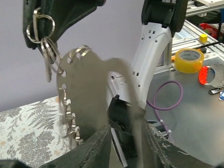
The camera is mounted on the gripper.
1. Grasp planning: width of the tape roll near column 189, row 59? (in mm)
The estimated width of the tape roll near column 189, row 59 is 102 millimeters.
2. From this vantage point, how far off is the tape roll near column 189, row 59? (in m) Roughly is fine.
The z-distance from the camera to the tape roll near column 189, row 59 is 0.78 meters.
